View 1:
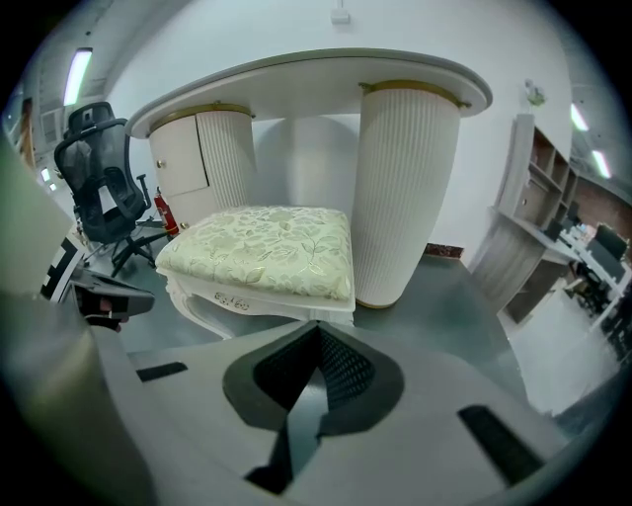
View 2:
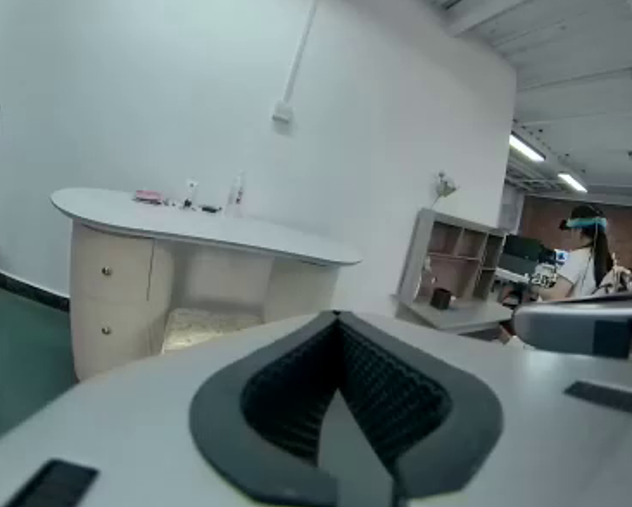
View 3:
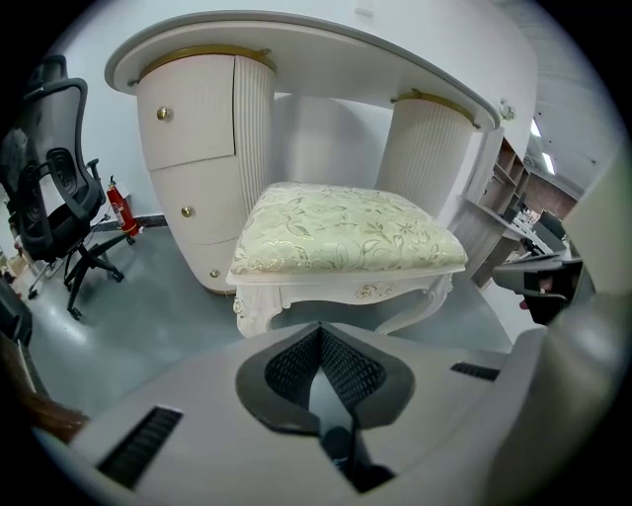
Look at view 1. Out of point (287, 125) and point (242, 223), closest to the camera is point (242, 223).
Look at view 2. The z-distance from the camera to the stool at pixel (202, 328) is 35.4 inches.
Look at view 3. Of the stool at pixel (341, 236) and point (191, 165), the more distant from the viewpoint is point (191, 165).
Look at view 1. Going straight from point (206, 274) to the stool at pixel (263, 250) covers 3.4 inches.
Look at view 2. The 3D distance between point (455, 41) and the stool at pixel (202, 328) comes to 92.8 inches.
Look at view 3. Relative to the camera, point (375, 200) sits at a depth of 9.8 inches.
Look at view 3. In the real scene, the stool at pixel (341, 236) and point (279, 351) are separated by 4.6 inches, point to point.
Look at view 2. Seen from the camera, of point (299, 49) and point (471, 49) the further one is point (471, 49).
